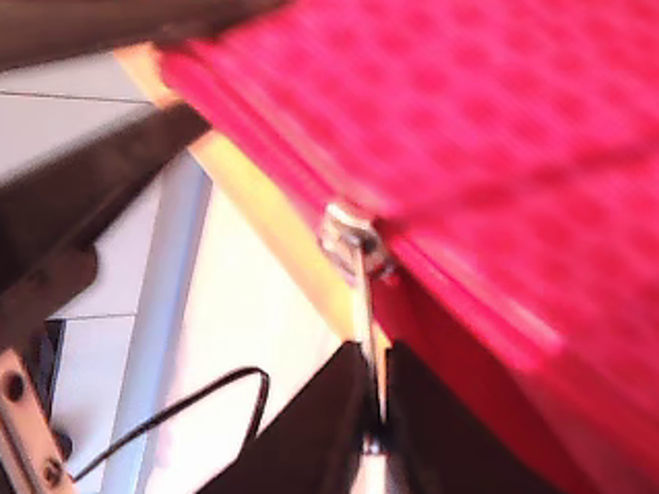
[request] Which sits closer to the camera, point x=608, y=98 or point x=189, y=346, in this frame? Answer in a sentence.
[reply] Between point x=608, y=98 and point x=189, y=346, the one that comes first in depth is point x=608, y=98.
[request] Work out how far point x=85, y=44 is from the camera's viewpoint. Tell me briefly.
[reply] The range from the camera to point x=85, y=44 is 15.1 cm.
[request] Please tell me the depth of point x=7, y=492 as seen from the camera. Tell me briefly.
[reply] The photo places point x=7, y=492 at a depth of 19.5 cm.
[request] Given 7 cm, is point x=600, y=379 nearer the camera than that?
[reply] No
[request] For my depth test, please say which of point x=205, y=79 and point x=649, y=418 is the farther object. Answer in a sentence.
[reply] Comparing point x=649, y=418 and point x=205, y=79, the more distant object is point x=205, y=79.
